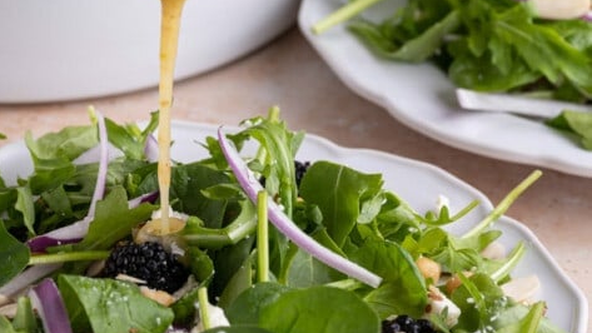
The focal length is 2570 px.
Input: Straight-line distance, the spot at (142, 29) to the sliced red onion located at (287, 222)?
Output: It comes to 15.7 centimeters.
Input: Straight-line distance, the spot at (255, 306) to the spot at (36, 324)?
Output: It comes to 5.8 centimeters.
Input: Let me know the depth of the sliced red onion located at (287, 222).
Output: It's roughly 70.0 centimeters from the lens.
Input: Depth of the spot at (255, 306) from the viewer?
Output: About 67.0 centimeters.
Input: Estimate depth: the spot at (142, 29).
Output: The depth is 84.2 centimeters.
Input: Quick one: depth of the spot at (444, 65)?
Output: Approximately 85.3 centimeters.
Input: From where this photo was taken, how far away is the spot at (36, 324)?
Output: Approximately 67.9 centimeters.
